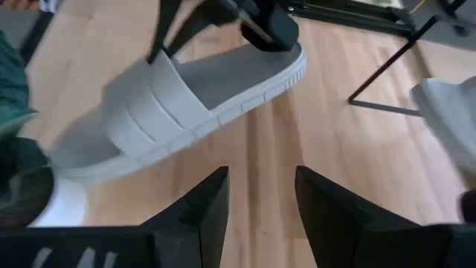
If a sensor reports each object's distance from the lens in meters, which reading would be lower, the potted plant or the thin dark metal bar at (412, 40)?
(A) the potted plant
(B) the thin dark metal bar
A
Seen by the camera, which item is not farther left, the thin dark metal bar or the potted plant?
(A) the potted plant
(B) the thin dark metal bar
B
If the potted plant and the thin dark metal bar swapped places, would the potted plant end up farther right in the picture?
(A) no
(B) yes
B
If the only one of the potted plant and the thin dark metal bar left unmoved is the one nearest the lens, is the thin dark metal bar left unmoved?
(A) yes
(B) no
B
